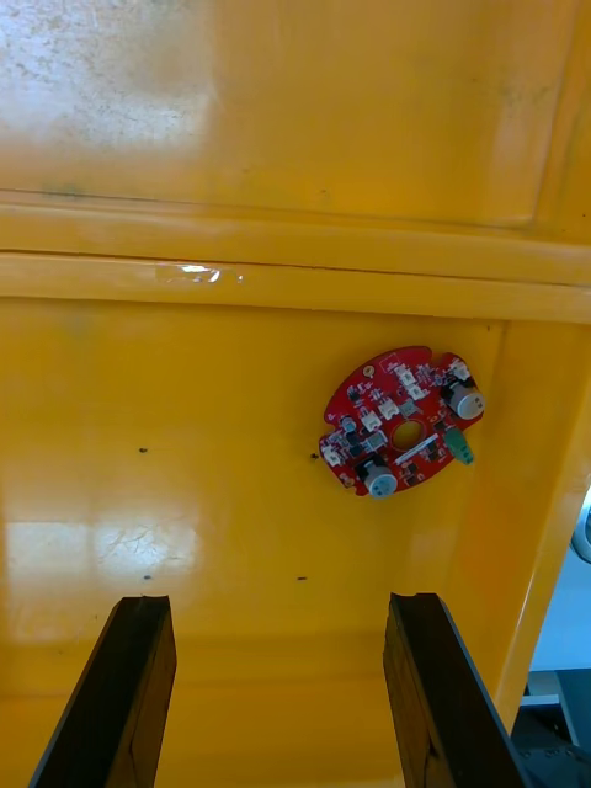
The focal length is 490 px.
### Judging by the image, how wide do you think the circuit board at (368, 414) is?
About 3.5 in.

